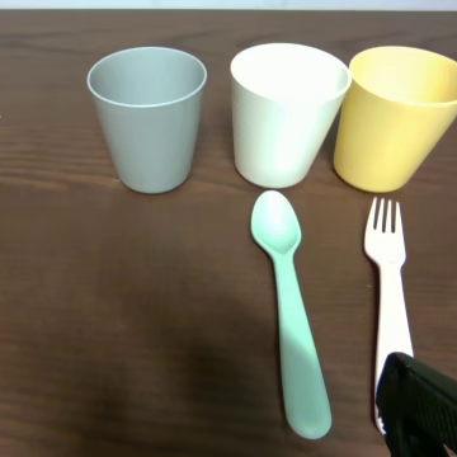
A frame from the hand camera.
[request] To move the grey cup at (145,80) closer to the middle of the picture, which way would it have to go, right or left?
[reply] right
[request] If a robot that mixes up left and right were told to grab the one on the left in this view, which of the grey cup at (145,80) or the white cup at (290,76) would it grab?
[reply] the white cup
